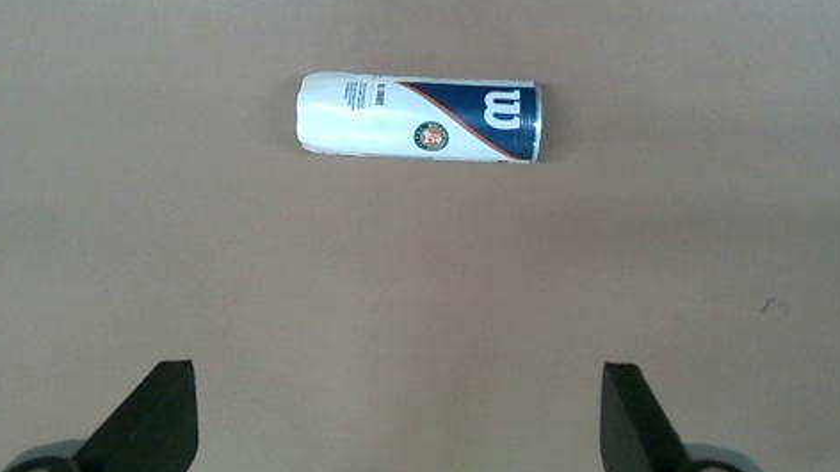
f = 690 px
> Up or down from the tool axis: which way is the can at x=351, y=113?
Up.
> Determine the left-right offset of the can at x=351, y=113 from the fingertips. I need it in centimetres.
Left by 6.7 centimetres.
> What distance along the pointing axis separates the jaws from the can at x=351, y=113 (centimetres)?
~43.1 centimetres.
